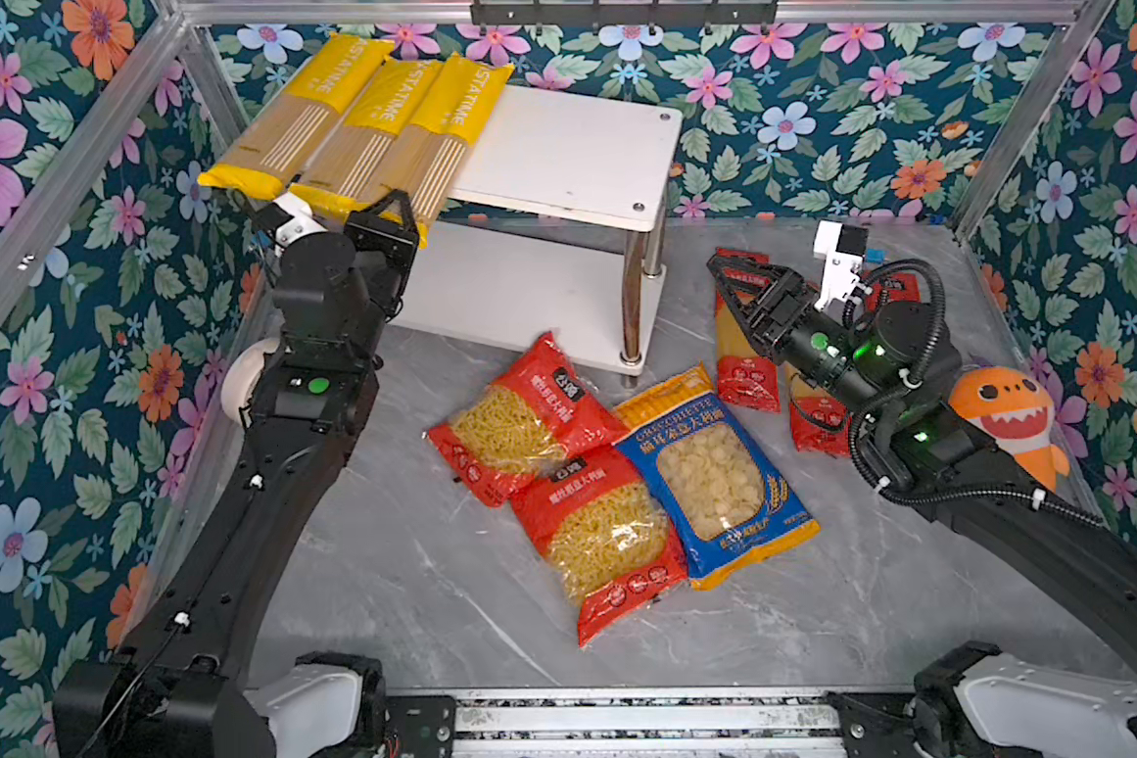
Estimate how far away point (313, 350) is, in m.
0.58
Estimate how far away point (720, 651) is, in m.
0.81
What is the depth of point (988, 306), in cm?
118.4
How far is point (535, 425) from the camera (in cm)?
93.6
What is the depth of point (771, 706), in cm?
78.4
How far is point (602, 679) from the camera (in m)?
0.80
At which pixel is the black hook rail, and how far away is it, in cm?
(762, 14), 93.7 cm
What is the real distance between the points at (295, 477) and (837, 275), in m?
0.50
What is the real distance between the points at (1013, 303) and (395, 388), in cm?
96.8
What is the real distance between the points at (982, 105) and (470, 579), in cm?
99.4
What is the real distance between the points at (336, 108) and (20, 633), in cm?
64.2
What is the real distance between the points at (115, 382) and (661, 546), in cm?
69.0
